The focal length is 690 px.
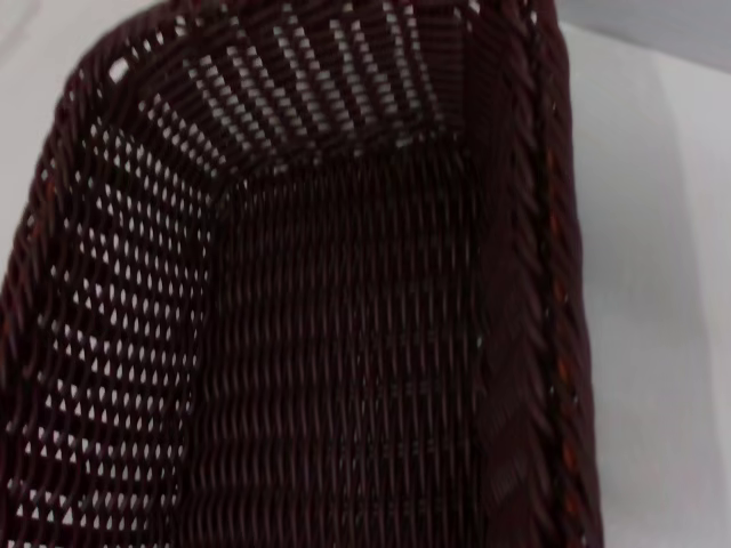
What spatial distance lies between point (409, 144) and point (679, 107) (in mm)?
125

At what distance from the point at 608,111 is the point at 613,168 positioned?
3.1 cm

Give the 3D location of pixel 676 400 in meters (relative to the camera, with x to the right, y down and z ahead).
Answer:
(0.116, 0.048, 0.267)

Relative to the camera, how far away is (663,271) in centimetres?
28.5

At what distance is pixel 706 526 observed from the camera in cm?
25.0

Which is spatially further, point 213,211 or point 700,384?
point 213,211

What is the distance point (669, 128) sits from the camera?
0.307 m

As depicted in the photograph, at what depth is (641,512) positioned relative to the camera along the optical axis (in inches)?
10.21

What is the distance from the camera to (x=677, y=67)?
31.5cm

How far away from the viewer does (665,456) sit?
26.3cm

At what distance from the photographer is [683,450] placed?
0.261 meters

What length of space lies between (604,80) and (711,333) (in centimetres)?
13.0

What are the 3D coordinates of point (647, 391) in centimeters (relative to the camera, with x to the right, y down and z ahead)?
(10.7, 4.5, 27.2)

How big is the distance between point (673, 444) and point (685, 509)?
0.023 m

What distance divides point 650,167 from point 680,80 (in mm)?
45

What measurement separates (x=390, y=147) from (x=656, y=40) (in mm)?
133

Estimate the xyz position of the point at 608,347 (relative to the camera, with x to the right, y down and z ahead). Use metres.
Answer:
(0.095, 0.029, 0.282)

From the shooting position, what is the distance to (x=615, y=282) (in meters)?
0.291

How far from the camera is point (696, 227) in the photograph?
287 mm
